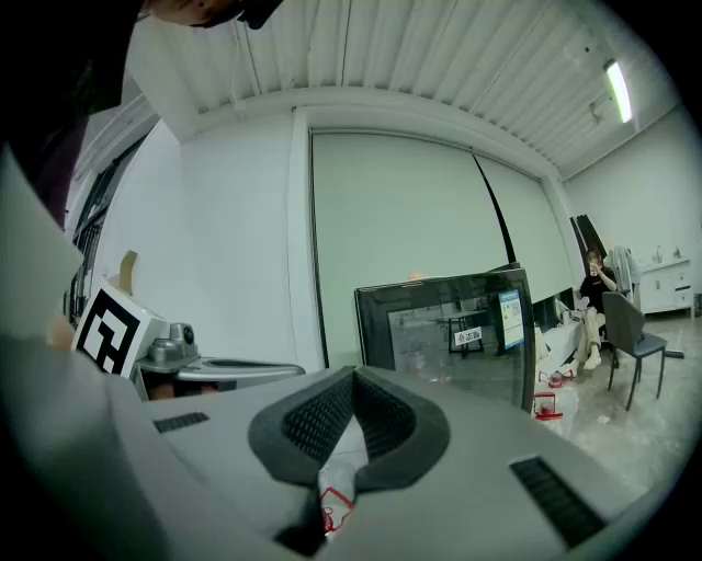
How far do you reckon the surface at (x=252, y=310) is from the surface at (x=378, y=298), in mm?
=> 774 mm.
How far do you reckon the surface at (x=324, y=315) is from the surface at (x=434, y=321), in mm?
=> 770 mm.
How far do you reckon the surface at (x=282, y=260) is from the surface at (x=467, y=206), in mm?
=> 1585 mm.
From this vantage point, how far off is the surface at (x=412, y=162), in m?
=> 1.255 m.
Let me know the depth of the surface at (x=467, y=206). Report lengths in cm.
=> 125.8 cm.
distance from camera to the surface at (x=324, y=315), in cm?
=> 95.2 cm.
